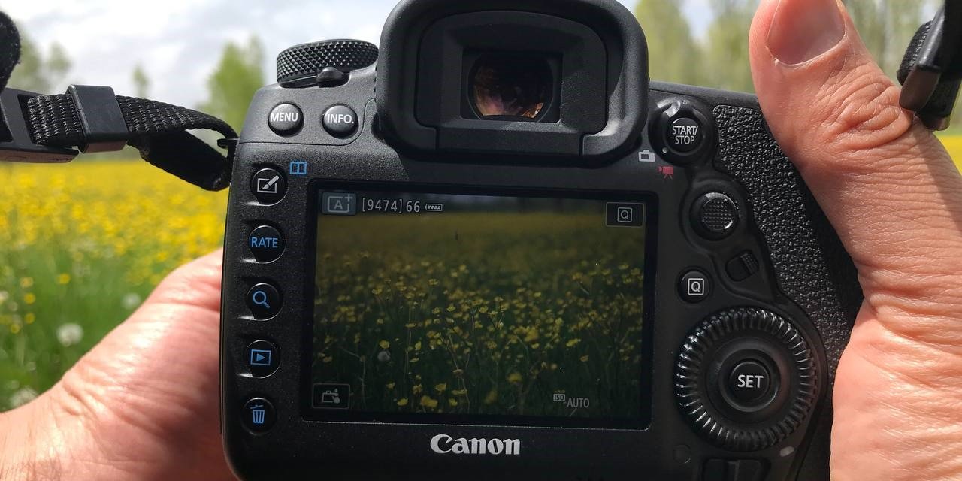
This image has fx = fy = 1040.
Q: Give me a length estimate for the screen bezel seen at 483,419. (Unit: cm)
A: ~7.3 cm
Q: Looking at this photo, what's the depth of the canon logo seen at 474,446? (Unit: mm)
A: ~216 mm
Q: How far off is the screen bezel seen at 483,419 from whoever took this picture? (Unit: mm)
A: ~217 mm
